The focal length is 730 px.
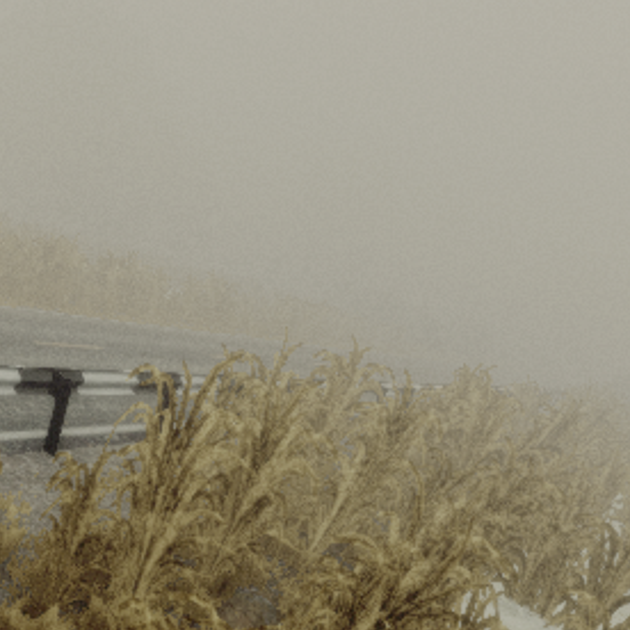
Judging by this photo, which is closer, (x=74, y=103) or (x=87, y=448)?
(x=87, y=448)

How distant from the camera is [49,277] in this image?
2036 centimetres

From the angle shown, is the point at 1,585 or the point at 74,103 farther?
the point at 74,103

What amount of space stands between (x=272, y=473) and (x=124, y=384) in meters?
3.81

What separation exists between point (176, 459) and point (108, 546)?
0.78 metres

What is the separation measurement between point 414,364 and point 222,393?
30.1 meters

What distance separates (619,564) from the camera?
8.11 meters

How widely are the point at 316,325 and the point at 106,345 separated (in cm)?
2274

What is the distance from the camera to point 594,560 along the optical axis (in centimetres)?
824

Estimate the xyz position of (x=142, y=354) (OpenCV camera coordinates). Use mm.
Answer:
(-3575, 818, 14633)

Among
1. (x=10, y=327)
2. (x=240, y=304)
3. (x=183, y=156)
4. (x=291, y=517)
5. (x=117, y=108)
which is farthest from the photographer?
(x=183, y=156)

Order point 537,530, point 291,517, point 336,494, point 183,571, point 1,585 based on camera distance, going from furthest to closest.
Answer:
point 537,530 > point 291,517 > point 336,494 > point 183,571 > point 1,585

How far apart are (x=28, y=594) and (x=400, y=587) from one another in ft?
7.90

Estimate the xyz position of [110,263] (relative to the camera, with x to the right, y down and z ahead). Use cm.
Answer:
(-696, -171, 2423)

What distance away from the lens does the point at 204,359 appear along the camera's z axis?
54.8 ft

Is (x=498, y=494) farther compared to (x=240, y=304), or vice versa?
(x=240, y=304)

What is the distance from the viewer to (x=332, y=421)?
987 centimetres

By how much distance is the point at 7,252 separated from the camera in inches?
802
